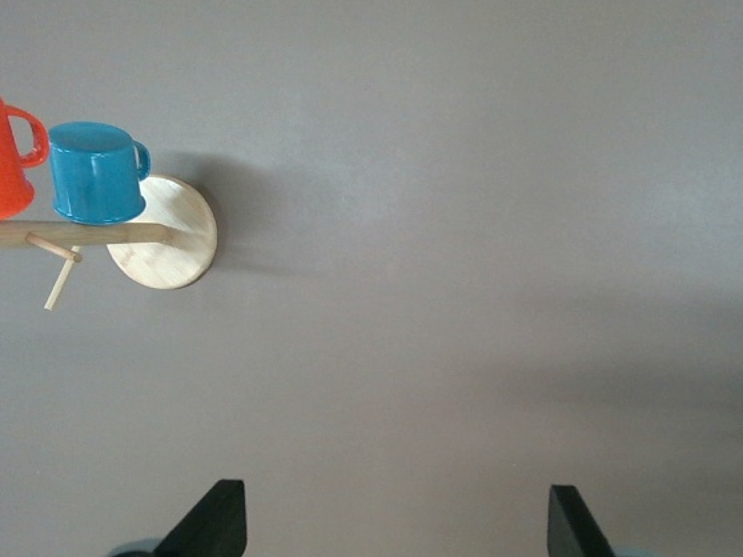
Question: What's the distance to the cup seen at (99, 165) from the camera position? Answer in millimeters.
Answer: 440 millimeters

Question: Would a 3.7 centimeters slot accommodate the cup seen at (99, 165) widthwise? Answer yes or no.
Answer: No

